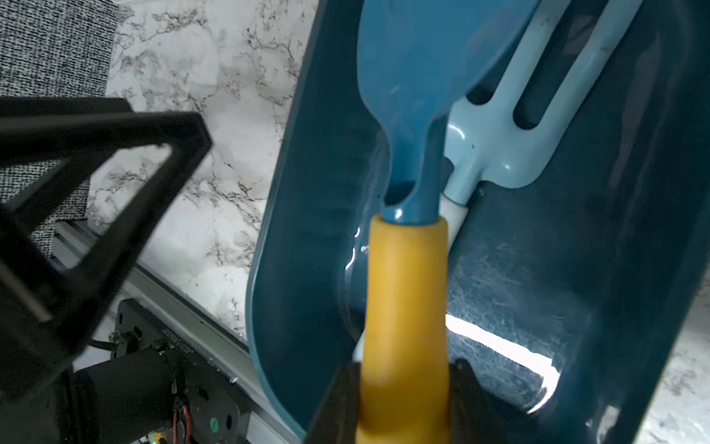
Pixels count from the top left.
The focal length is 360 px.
### Do you think the pale rake at pixel (515, 154) or the spot at pixel (390, 392) is closer to the camera?
spot at pixel (390, 392)

### Do you think the spot at pixel (548, 304) or the spot at pixel (6, 72) is closer to the camera?
spot at pixel (548, 304)

### Do you think the spot at pixel (102, 379) or the spot at pixel (539, 94) is closer to the camera?
spot at pixel (539, 94)

